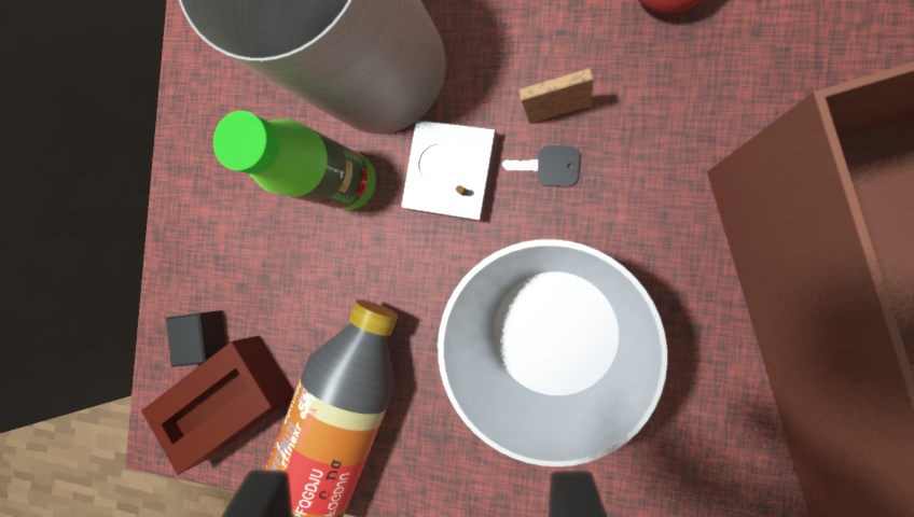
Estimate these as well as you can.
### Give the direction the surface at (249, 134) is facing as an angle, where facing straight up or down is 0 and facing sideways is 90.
0 deg.

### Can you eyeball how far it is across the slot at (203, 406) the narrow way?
0.7 inches.

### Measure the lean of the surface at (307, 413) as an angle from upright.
75 deg.

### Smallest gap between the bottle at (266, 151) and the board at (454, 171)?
1.1 inches.

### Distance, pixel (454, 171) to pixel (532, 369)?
5.7 inches.

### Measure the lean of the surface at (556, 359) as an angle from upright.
90 deg.

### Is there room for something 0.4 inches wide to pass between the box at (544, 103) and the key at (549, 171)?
Yes.

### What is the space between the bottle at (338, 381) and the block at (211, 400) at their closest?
0.5 inches.

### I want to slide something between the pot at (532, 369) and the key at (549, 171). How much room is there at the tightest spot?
2.1 inches.

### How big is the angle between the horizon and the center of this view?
77 deg.

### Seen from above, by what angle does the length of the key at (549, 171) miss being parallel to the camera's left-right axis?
4 deg.

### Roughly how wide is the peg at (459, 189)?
0.2 inches.

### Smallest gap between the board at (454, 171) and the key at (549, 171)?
0.3 inches.

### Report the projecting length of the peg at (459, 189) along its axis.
0.6 inches.

